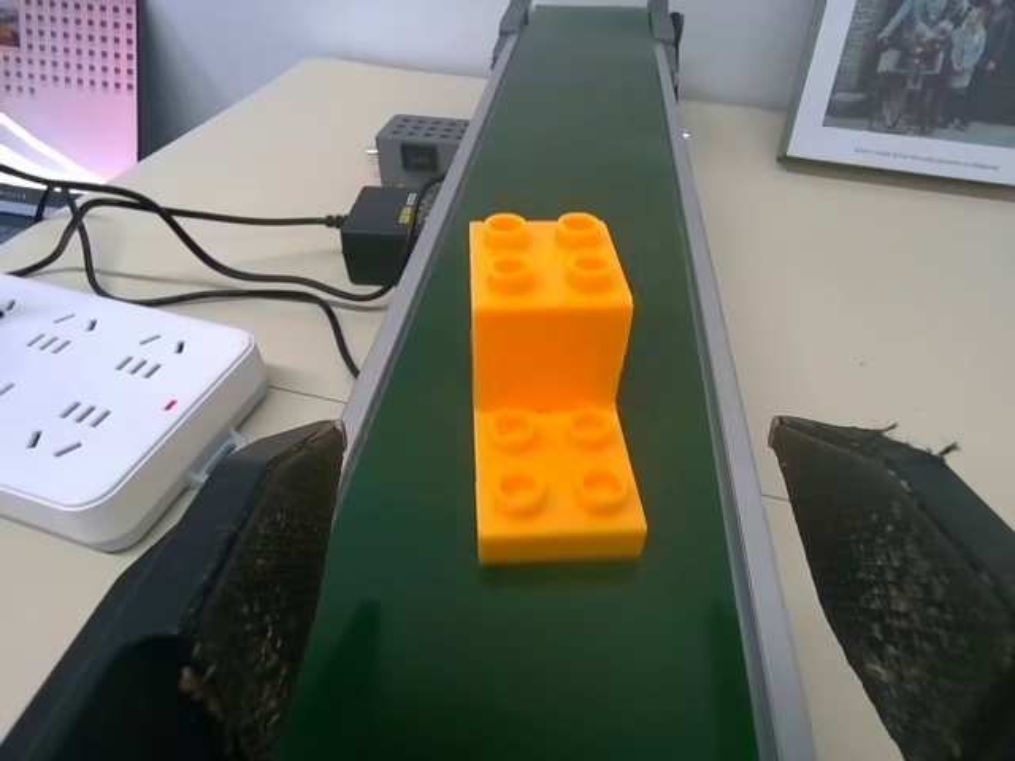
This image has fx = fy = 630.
> Seen from the camera, does reaching the white power strip from its left put the hand between the block at (552,381) and the white power strip?
no
> To slide the white power strip away from the block at (552,381), which way should I push it, right or left, from the camera's view?
left
